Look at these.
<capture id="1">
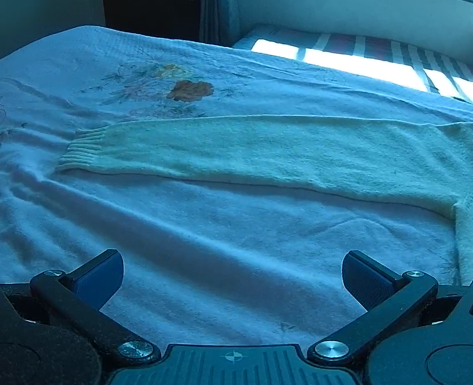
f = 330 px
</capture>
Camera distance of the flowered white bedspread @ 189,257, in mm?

227

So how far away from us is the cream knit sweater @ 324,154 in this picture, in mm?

314

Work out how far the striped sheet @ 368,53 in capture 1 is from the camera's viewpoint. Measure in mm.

1440

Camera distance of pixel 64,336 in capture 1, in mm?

62

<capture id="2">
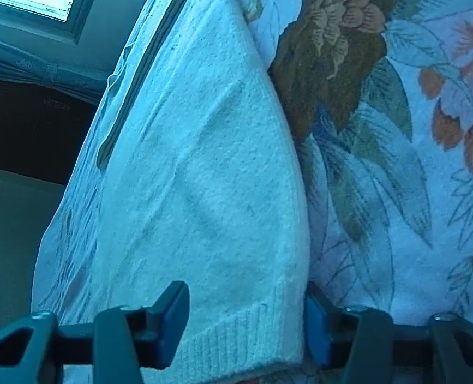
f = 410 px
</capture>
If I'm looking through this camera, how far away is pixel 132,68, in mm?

555

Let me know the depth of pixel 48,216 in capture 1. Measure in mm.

254

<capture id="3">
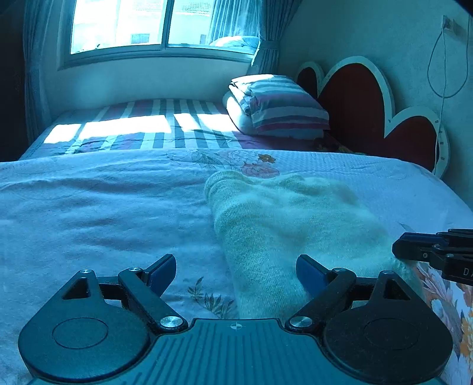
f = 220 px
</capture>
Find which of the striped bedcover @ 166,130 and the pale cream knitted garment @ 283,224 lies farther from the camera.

striped bedcover

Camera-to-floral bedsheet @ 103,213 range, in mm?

204

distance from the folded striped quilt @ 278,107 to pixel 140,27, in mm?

1296

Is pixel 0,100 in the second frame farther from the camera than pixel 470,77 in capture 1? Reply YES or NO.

YES.

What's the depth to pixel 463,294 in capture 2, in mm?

100

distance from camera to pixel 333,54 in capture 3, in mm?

1221

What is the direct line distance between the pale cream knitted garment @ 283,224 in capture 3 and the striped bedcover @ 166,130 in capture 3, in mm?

1080

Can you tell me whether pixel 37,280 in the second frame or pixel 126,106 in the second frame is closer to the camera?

pixel 126,106 in the second frame

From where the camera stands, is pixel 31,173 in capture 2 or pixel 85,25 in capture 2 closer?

pixel 85,25 in capture 2

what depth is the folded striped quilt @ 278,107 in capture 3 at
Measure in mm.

1082

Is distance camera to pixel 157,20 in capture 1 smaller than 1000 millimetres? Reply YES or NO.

NO.

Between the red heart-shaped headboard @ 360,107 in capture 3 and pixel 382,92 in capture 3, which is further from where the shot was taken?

red heart-shaped headboard @ 360,107 in capture 3

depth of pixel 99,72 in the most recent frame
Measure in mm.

1209

